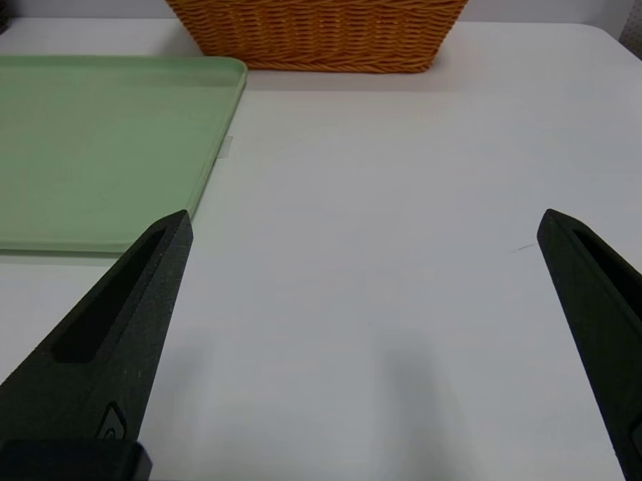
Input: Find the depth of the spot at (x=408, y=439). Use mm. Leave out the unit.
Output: 183
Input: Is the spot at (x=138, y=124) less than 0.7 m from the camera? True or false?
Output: true
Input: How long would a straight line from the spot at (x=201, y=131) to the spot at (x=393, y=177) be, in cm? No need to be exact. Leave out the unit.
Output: 16
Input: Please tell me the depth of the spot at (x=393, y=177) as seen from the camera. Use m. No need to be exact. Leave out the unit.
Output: 0.32
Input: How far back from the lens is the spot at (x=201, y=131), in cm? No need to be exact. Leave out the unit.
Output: 36
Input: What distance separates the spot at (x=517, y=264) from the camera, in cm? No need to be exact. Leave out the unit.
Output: 25
